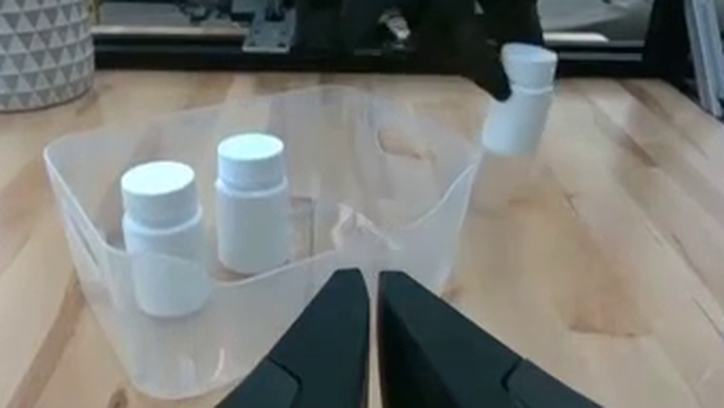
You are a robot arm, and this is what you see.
Q: is the white cap at (x=159, y=193) thinner than 5cm across
(yes/no)
A: Yes
Q: What's the 3D distance the bottle at (x=253, y=182) to the white cap at (x=159, y=193)?
A: About 6.2cm
